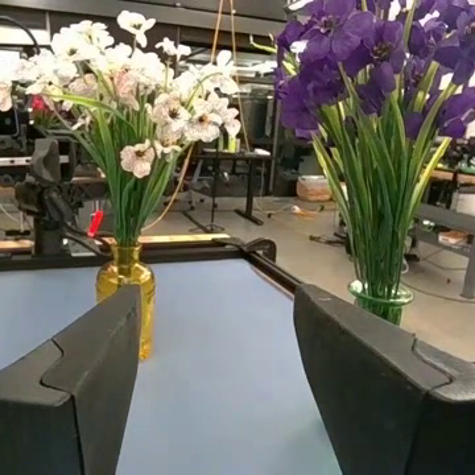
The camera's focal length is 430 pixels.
A horizontal scan of the image sees the green vase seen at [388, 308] before the pale blossom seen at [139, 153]. At which edge, left or right, does the scan finish?

left

Should the camera swing left or right to carry the green vase away from the centre of the view?

left

Gust hitting the pale blossom on its outward-facing side: would it move left or right in the photo?

right

Scanning the photo bottom row first and moving up, which gets encountered earlier, the pale blossom or the green vase?

the green vase

If you slide a sheet of paper down over the printed photo from its top edge, which of the green vase or the pale blossom gets hidden first?

the pale blossom

